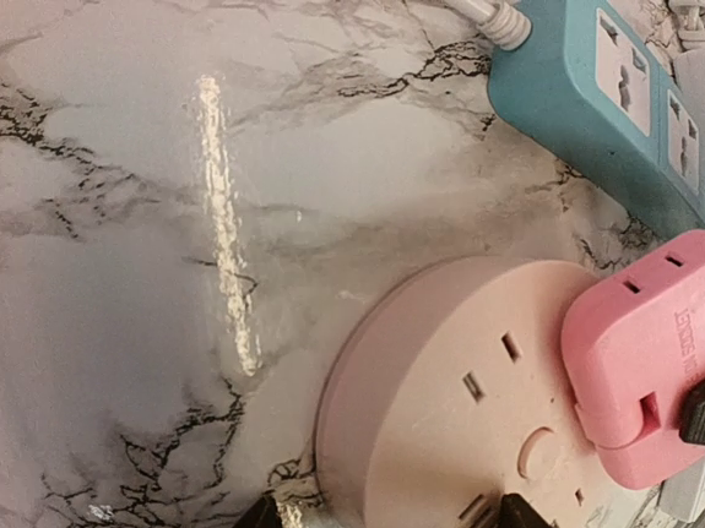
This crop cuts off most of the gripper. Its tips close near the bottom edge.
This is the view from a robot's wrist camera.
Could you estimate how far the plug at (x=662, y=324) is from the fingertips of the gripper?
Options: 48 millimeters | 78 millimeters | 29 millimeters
78 millimeters
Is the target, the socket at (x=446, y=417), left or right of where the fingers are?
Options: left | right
right
